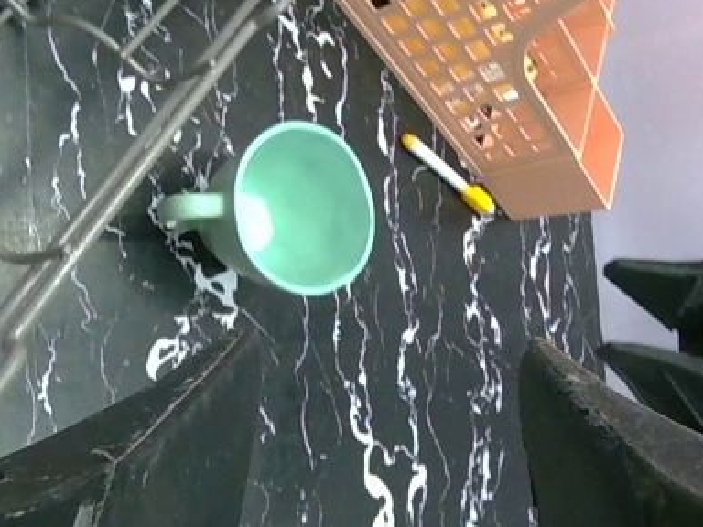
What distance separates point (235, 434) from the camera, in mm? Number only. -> 129
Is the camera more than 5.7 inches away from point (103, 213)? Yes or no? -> Yes
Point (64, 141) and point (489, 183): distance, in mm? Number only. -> 356
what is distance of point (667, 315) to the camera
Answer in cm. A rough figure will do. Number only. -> 45
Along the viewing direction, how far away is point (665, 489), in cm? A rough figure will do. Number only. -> 7
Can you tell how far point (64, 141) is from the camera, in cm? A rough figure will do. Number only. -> 33
